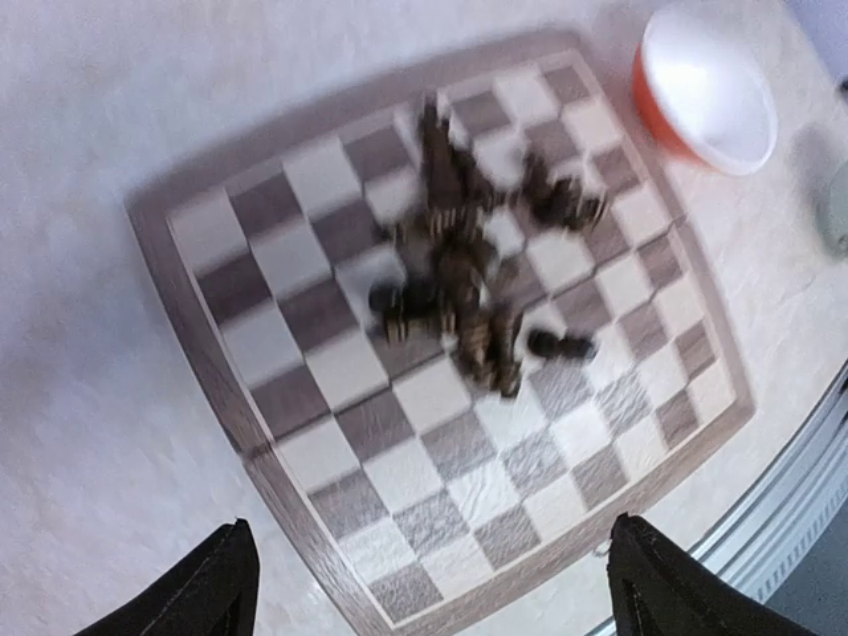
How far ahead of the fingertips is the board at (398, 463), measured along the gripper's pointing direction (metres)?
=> 0.103
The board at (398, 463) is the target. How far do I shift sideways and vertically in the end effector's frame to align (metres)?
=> 0.014 to the left / 0.071 down
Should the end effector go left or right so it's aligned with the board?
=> left
